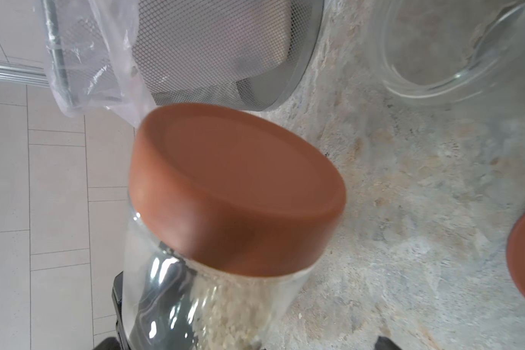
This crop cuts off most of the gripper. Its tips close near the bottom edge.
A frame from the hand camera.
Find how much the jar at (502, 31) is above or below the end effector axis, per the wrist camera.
Approximately 4.2 in up.

